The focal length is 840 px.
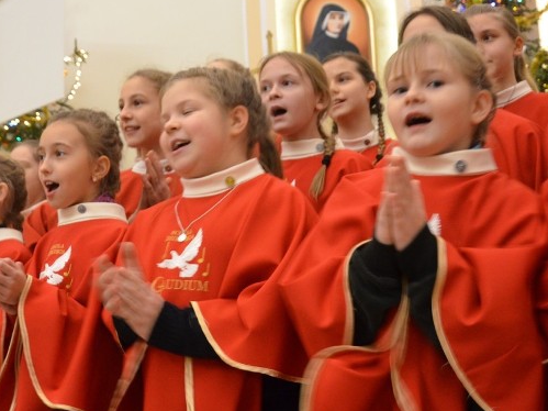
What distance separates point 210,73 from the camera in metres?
2.56

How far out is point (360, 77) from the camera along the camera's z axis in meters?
3.57

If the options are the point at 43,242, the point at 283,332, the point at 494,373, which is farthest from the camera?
the point at 43,242

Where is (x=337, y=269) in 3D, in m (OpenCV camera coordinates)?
(0.14, 0.14, 1.88)

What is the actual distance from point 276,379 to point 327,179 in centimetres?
97

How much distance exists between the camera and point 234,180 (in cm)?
236

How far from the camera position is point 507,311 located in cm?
168

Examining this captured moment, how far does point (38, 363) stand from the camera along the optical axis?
2.44m

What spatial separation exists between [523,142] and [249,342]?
1.03 m

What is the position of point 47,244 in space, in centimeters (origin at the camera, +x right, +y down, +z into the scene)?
(-78, 13, 287)

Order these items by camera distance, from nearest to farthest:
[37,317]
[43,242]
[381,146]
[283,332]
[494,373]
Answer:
[494,373]
[283,332]
[37,317]
[43,242]
[381,146]

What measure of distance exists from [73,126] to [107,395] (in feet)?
3.25

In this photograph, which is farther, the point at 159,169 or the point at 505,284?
the point at 159,169

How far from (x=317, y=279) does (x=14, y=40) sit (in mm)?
6899

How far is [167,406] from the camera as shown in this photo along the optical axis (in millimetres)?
2057

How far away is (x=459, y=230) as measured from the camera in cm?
190

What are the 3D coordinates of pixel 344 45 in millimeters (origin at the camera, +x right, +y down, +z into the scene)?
(755, -1724, 9175)

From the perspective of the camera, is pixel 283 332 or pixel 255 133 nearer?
pixel 283 332

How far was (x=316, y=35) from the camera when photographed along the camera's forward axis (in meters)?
9.21

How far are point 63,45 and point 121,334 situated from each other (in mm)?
5542

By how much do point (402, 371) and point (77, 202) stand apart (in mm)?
1579

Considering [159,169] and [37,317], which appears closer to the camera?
[37,317]

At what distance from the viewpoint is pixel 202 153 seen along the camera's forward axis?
7.85ft
